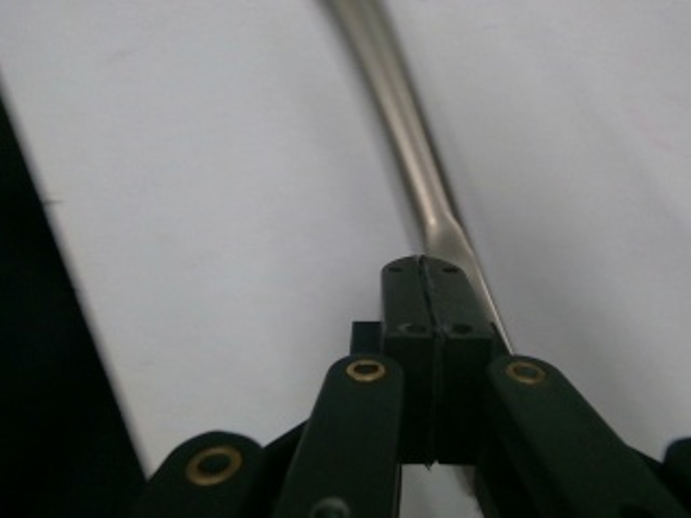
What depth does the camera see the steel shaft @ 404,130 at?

125 millimeters

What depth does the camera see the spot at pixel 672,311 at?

107 millimeters

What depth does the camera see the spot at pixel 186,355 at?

111 millimeters

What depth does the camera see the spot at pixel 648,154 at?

119 millimeters

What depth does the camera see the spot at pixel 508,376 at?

68 millimeters

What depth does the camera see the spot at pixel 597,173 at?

119 millimeters

